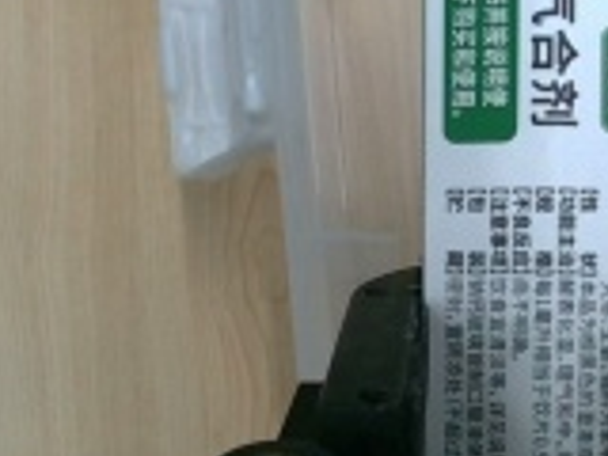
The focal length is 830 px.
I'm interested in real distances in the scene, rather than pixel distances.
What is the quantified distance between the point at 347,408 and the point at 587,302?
0.107 ft

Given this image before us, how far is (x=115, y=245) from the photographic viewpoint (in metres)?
0.30

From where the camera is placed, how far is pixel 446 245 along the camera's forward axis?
0.307ft

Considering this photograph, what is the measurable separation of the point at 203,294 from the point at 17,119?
0.09 meters

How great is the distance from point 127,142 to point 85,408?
0.09 m

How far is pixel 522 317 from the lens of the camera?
9.1cm

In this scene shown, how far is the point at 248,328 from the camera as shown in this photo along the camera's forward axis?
11.25 inches

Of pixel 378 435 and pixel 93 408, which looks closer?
pixel 378 435

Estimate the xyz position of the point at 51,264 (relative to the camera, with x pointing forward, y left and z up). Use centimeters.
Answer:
(29.8, 8.3, -1.3)

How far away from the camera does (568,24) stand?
91mm

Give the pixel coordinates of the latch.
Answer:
[210,39]

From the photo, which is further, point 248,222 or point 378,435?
point 248,222

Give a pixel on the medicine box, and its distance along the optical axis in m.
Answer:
[541,58], 0.092 m

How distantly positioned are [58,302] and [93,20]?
0.10m

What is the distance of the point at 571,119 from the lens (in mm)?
91

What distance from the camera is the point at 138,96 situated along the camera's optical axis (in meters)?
0.30

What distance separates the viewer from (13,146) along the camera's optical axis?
305 mm

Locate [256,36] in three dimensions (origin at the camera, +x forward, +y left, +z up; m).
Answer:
(0.198, 0.010, 0.044)
